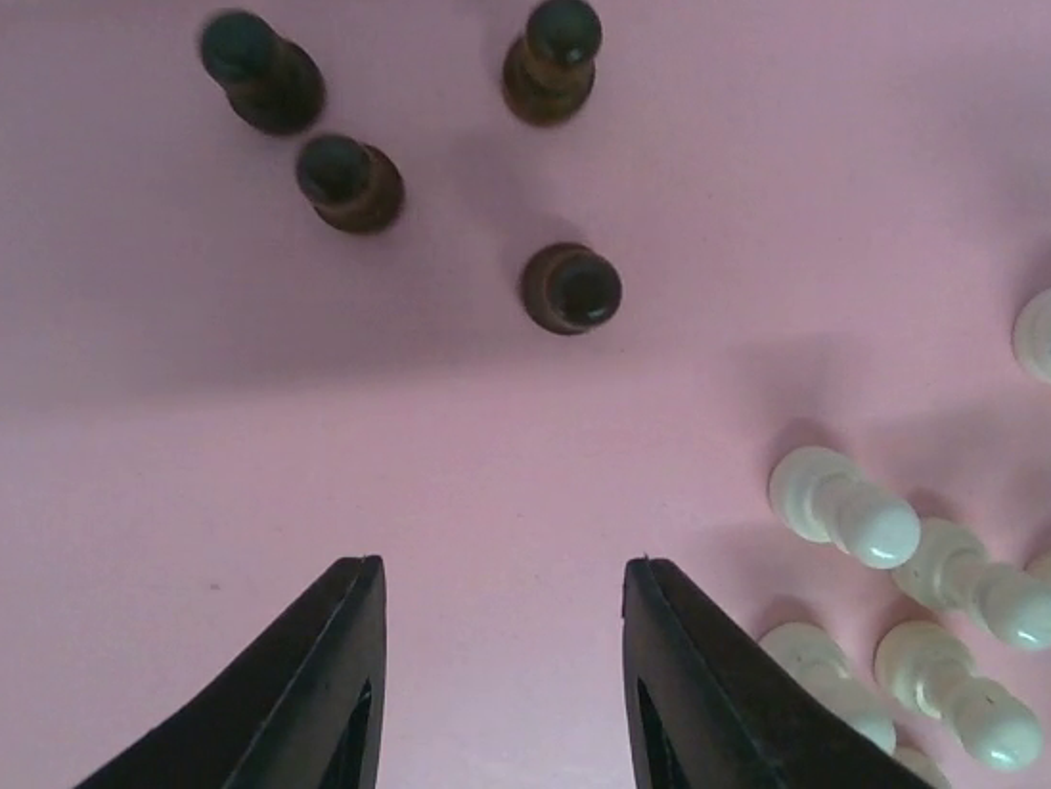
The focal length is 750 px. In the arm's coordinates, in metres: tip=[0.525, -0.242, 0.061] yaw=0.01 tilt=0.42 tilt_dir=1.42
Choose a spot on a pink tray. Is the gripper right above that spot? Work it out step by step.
Pink tray: pixel (178, 395)
Where the gripper would land: (492, 520)
Offset right in the picture ≈ -0.055 m
Offset up in the picture ≈ 0.024 m
Picture right, in the arm's axes = (cos(yaw), sin(yaw)) = (cos(0.01), sin(0.01)) = (1.000, 0.010)
Picture up, in the arm's axes = (-sin(yaw), cos(yaw)) = (-0.010, 1.000)
Move = offset right × picture right + offset up × picture up = -0.055 × (1.000, 0.010) + 0.024 × (-0.010, 1.000) = (-0.055, 0.023) m
Target = tip + move = (0.525, -0.242) + (-0.055, 0.023) = (0.470, -0.219) m
Distance to move = √((-0.055)² + 0.023²) = 0.060 m
Lined up (within 0.02 m)? 0.060 ≥ 0.02, so no
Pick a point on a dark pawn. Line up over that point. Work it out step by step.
Dark pawn: pixel (272, 85)
Where the gripper would land: (492, 520)
Offset right in the picture ≈ -0.033 m
Offset up in the picture ≈ 0.070 m
Picture right, in the arm's axes = (cos(yaw), sin(yaw)) = (cos(0.01), sin(0.01)) = (1.000, 0.010)
Picture up, in the arm's axes = (-sin(yaw), cos(yaw)) = (-0.010, 1.000)
Move = offset right × picture right + offset up × picture up = -0.033 × (1.000, 0.010) + 0.070 × (-0.010, 1.000) = (-0.034, 0.070) m
Target = tip + move = (0.525, -0.242) + (-0.034, 0.070) = (0.491, -0.172) m
Distance to move = √((-0.034)² + 0.070²) = 0.078 m
Lined up already (within 0.02 m)? 0.078 ≥ 0.02, so no
